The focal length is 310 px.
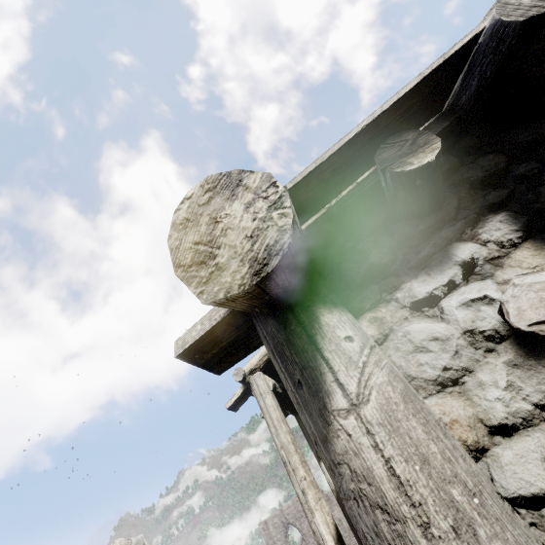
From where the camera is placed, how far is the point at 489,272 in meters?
1.49

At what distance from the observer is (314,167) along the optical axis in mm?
1538

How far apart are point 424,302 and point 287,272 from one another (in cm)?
70

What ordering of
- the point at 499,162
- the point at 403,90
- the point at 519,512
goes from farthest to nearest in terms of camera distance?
the point at 499,162
the point at 403,90
the point at 519,512

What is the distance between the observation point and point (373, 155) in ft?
6.37

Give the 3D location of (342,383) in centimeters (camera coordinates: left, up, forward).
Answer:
(-29, -47, 134)

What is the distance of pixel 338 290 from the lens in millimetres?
1793

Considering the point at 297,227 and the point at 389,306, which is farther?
the point at 389,306

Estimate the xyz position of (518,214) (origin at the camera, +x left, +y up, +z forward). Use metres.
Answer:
(-1.20, 0.29, 1.58)

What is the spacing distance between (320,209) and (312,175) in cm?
57

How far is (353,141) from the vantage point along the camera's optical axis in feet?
5.19

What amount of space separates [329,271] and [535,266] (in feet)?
3.07

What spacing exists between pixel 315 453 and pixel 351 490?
25.8 feet

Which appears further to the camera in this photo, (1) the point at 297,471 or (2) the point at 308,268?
(1) the point at 297,471

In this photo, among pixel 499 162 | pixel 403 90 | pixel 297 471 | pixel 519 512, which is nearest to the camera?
pixel 519 512

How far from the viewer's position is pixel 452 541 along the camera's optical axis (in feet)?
3.16

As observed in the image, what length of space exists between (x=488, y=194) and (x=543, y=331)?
2.68 feet

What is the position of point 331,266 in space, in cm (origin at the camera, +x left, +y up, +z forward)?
(-35, 4, 191)

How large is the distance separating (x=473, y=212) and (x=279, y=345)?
1230mm

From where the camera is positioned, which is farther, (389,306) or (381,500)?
(389,306)

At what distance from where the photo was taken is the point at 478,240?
1.59 metres

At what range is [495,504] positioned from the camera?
3.37 feet

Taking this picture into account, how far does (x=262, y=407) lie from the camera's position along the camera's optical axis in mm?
6907
